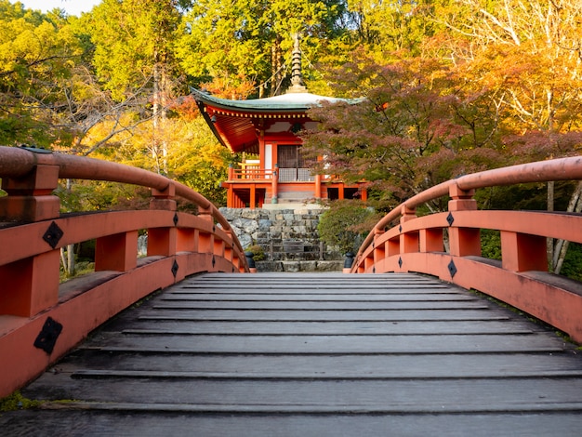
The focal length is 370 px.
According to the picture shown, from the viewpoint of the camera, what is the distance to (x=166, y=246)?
3102mm

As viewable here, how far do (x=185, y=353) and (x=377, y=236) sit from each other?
4.61 m

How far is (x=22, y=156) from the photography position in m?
1.45

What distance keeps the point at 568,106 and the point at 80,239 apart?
24.6 feet

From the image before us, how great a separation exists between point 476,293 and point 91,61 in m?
27.9

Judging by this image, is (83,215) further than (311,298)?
No

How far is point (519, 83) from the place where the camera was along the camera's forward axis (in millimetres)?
6133

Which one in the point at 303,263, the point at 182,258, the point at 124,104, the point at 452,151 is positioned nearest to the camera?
the point at 182,258

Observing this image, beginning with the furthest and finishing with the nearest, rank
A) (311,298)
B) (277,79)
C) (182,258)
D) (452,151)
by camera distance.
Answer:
(277,79), (452,151), (182,258), (311,298)

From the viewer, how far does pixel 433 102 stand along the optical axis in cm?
629

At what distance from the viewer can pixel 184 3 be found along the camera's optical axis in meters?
23.1

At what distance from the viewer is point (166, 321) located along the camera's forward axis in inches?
84.0

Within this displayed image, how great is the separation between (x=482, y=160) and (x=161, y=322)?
18.0 feet

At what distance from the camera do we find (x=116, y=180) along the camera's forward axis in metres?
2.26

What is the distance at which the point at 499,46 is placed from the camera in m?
6.32

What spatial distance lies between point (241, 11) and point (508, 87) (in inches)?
764

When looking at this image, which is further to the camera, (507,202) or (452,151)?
(507,202)

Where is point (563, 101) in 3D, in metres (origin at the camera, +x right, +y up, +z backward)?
(4.71, 2.01, -6.35)

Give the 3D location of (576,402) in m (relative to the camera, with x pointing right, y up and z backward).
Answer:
(1.01, -0.65, -1.31)

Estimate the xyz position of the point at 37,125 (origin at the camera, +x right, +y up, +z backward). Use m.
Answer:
(-2.72, 1.00, -3.95)

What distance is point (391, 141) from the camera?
5953 millimetres

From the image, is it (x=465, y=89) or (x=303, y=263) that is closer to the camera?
(x=465, y=89)

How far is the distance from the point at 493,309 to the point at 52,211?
8.28 feet
